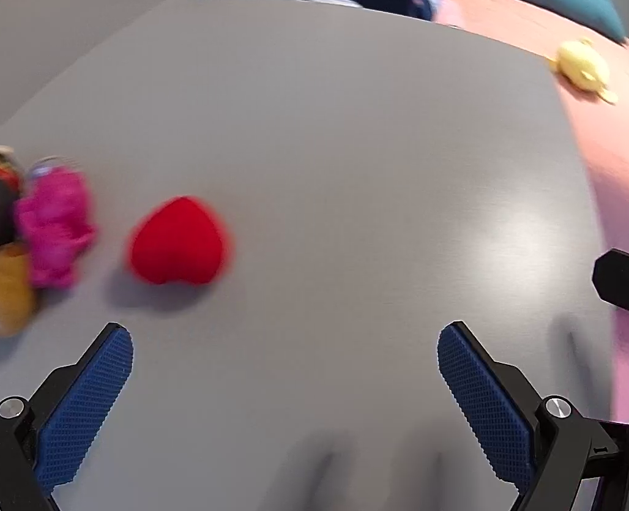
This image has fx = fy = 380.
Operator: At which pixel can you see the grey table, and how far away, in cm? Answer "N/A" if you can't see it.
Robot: [316, 147], 22.5 cm
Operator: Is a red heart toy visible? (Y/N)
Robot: Y
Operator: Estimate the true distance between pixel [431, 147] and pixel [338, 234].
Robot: approx 9.5 cm
